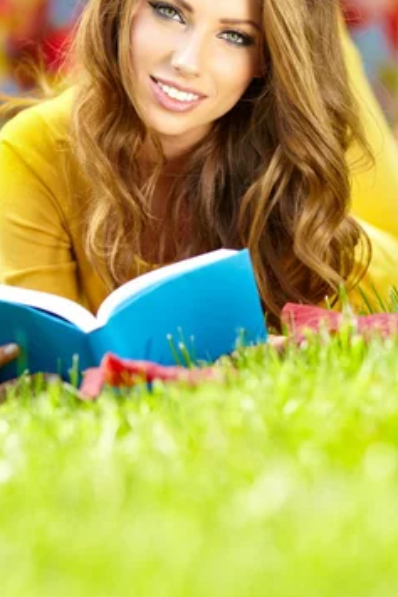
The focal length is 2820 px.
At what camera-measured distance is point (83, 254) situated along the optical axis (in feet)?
19.2

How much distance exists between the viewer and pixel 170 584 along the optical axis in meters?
2.56

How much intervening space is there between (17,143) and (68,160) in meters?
0.12

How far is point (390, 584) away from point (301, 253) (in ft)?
10.4

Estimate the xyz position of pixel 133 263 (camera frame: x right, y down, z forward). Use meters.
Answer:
(-0.13, -0.07, 5.68)

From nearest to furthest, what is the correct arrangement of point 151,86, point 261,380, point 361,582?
point 361,582 → point 261,380 → point 151,86

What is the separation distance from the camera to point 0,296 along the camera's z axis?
4.37 m

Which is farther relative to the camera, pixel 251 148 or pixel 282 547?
pixel 251 148

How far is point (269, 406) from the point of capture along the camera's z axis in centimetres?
358

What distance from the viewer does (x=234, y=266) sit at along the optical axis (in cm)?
438

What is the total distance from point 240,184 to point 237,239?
115 mm

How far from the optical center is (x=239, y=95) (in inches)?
216

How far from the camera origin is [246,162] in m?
5.85

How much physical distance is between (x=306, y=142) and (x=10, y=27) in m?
4.80

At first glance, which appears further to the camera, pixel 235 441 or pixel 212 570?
pixel 235 441

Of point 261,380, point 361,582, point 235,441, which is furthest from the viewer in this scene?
point 261,380

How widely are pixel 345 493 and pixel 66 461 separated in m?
0.61

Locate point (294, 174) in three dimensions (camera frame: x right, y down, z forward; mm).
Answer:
(196, -254, 5754)

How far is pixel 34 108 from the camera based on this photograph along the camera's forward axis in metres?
5.98

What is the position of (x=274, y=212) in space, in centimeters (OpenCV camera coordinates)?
(16, -18, 580)

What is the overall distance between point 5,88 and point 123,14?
6.49 m

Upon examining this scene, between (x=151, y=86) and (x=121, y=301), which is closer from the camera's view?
(x=121, y=301)

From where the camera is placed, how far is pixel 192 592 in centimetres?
252
